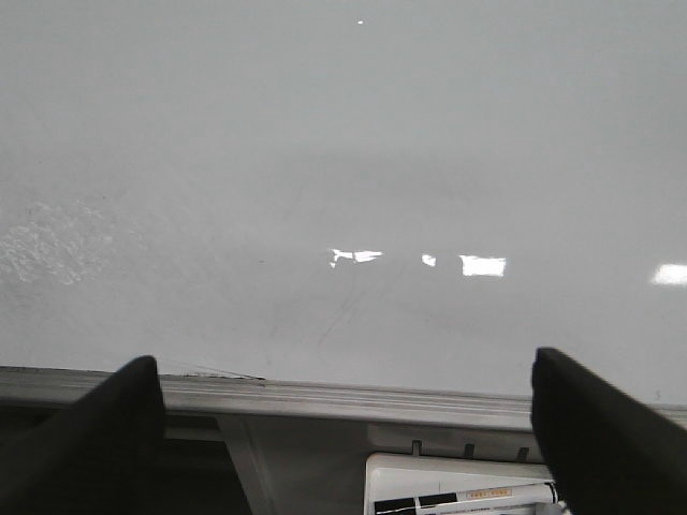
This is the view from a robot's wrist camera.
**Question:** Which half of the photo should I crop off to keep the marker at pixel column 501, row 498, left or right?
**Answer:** left

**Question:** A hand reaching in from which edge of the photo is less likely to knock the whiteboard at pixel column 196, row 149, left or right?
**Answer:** right

